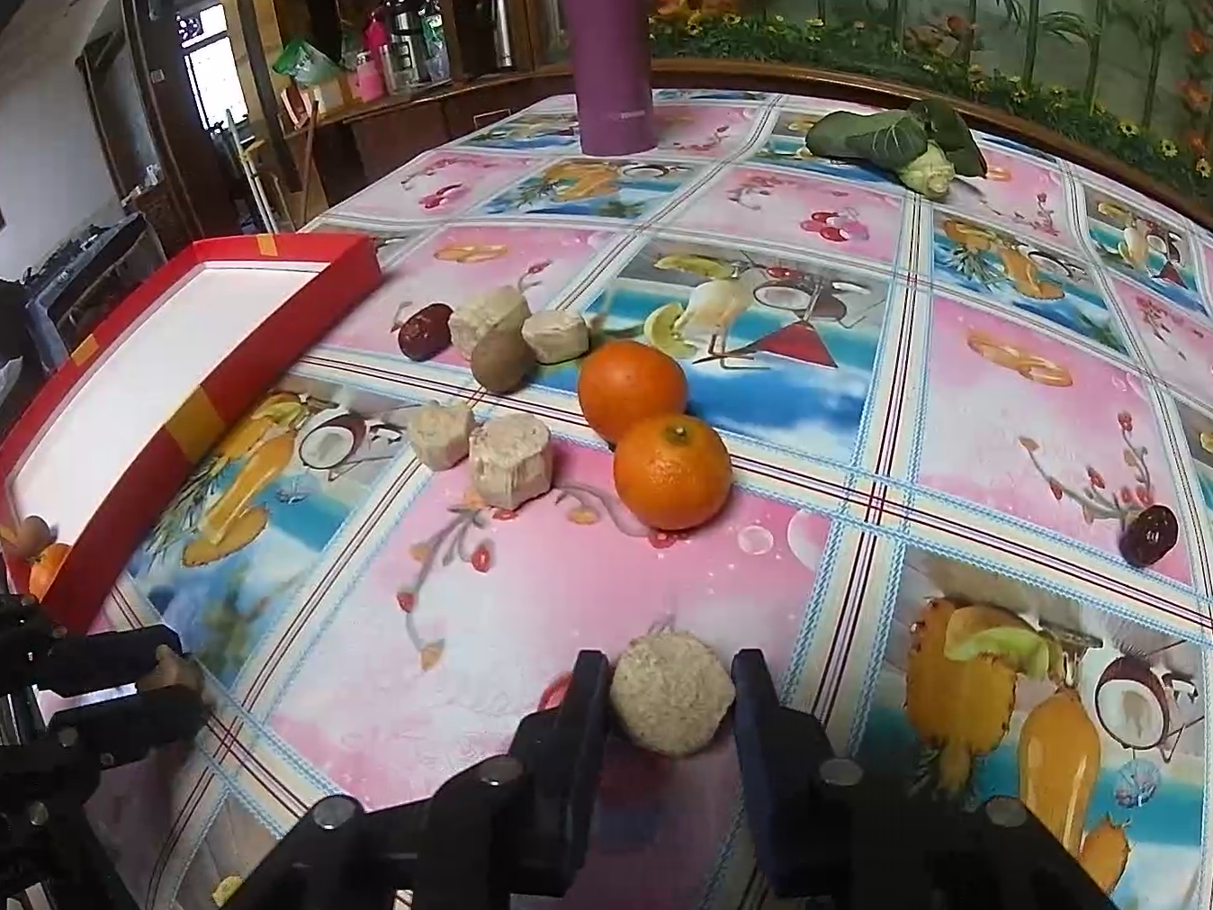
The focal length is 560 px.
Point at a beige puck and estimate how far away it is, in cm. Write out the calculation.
Location: (670, 695)
Edges: (640, 747), (698, 638)
Span in pixels = sqrt((698 - 640)**2 + (747 - 638)**2) = 123 px
Physical span ~ 2.7 cm
Distance = focal length * physical span / span in pixels = 560 * 2.7 / 123 = 12.3 cm
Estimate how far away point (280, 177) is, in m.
1.453
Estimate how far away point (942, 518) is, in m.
0.156
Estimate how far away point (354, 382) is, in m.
0.211
